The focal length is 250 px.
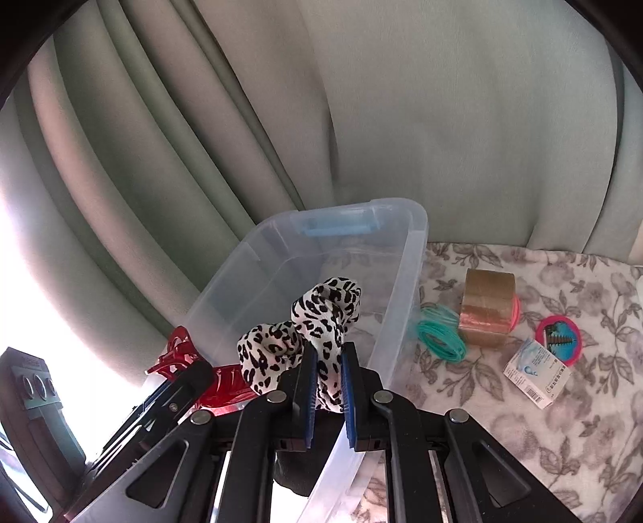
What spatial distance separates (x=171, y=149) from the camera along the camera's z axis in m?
0.22

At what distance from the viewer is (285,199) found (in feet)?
1.23

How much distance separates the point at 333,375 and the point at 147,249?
8.15 inches

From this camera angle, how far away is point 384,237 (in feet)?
0.78

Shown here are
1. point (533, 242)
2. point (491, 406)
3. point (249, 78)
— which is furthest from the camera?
point (533, 242)

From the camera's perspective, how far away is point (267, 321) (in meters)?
0.32

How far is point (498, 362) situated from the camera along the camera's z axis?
0.705 feet

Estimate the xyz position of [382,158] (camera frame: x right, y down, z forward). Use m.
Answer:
(0.073, -0.157, 0.278)

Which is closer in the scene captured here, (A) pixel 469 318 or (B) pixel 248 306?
(A) pixel 469 318

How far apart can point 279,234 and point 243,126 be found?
0.17 m

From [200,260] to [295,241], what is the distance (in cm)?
12.5

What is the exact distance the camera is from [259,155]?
31.5 centimetres

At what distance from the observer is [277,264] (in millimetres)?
310

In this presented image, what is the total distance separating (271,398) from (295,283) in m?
0.27

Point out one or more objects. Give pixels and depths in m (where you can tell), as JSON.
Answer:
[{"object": "leopard-print scrunchie", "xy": [318, 317], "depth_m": 0.133}, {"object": "brown tape roll", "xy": [488, 306], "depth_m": 0.194}, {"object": "small white box", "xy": [537, 374]}, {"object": "floral cloth", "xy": [522, 434]}, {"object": "bin", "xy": [405, 257], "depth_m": 0.156}]

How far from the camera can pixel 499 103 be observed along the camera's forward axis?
15.6 cm

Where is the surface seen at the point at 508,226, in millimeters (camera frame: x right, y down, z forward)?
(259, -80, 272)

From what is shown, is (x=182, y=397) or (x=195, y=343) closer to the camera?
(x=182, y=397)
